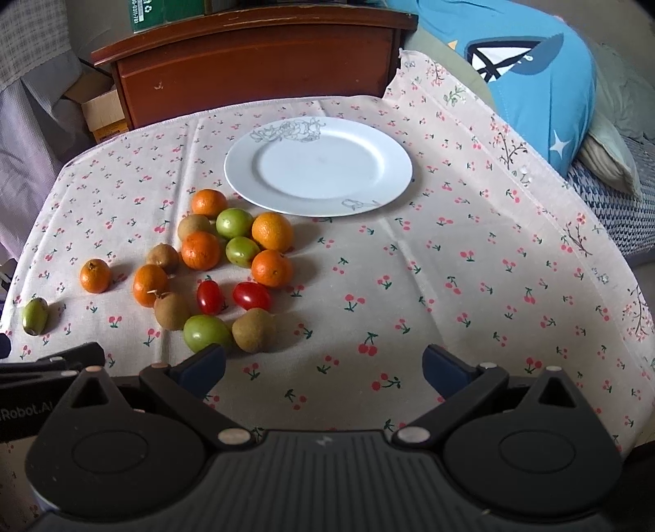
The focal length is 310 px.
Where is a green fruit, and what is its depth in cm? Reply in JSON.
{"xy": [233, 222], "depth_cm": 23.8}
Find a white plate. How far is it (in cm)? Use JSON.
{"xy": [308, 165], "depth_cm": 32.0}
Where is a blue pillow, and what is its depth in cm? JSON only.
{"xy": [537, 69], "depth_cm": 18.2}
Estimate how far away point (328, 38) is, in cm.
35.3
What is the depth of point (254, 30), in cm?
31.7
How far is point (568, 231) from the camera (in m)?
0.227
